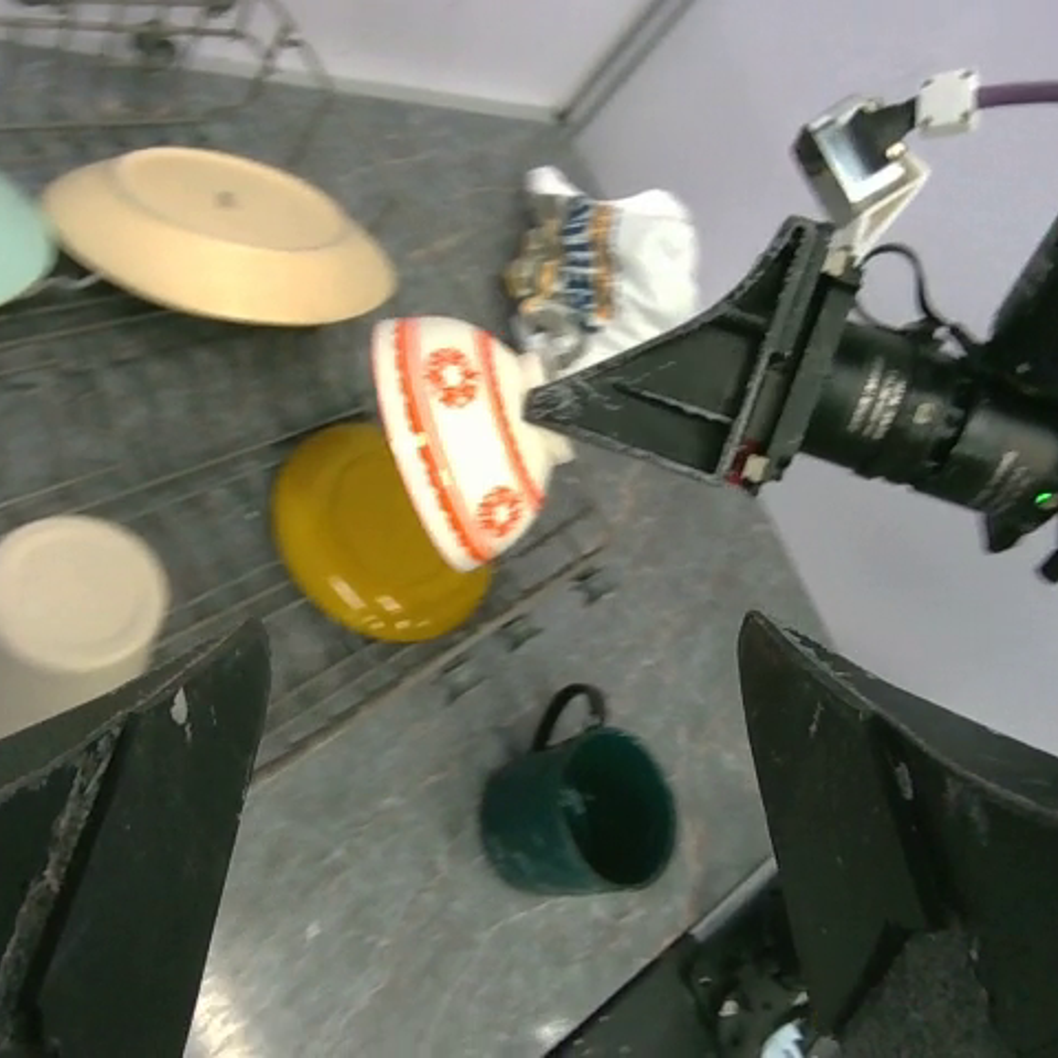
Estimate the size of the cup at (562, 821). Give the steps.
Actual size ~ 11.2 cm
Edges: (498, 873), (648, 754)
Size in pixels = sqrt((648 - 498)**2 + (873 - 754)**2) = 191 px
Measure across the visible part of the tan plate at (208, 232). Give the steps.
Actual size ~ 19.2 cm
Edges: (47, 208), (389, 262)
Size in pixels = sqrt((389 - 47)**2 + (262 - 208)**2) = 346 px
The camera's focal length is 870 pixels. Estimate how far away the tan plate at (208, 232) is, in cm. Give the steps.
Depth = focal length * actual size / size in pixels = 870 * 19.2 / 346 = 48.3 cm
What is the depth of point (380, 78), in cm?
77.0
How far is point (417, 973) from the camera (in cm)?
46.3
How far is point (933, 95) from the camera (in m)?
0.304
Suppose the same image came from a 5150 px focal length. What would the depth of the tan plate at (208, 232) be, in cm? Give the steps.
Depth = focal length * actual size / size in pixels = 5150 * 19.2 / 346 = 285.8 cm
